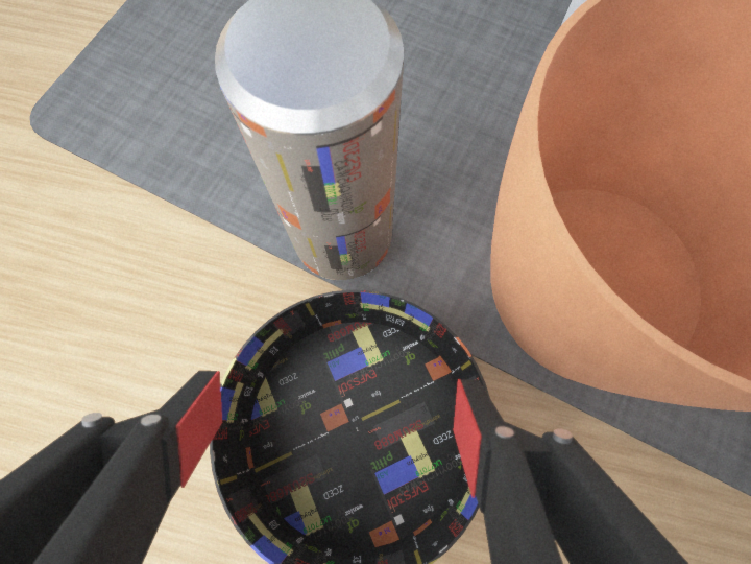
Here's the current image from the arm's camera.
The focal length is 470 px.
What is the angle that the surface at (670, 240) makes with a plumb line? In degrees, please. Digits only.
90

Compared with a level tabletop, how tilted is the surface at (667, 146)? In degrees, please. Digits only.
80

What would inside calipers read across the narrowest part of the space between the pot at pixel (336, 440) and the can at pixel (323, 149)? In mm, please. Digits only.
20

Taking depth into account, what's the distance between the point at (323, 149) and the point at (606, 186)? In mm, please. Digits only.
187

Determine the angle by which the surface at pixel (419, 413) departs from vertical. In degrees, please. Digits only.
90

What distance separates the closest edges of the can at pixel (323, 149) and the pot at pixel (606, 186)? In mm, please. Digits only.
37

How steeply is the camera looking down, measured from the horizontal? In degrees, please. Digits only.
72

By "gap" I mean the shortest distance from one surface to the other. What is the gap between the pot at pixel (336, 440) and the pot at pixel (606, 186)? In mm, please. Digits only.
25

